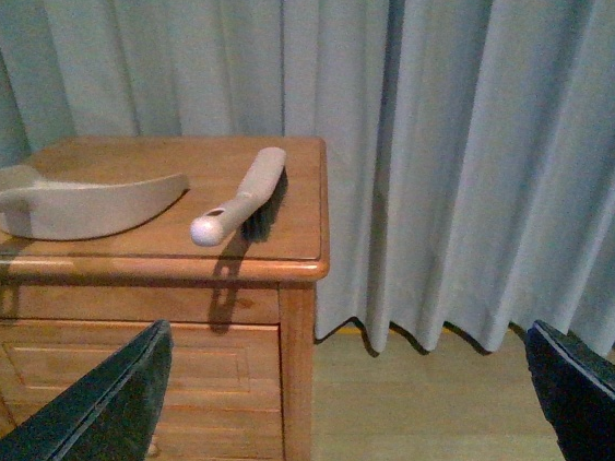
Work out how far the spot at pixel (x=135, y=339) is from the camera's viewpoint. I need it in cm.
9.0 cm or so.
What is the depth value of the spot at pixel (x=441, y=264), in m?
0.880 m from the camera.
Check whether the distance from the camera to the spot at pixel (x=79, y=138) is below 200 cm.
yes
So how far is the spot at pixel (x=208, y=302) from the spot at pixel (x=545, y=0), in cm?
That's roughly 68.4 cm.
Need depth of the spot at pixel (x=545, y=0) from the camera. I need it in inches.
That's 26.8 in.
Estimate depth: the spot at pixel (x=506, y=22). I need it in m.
It's about 0.651 m away.
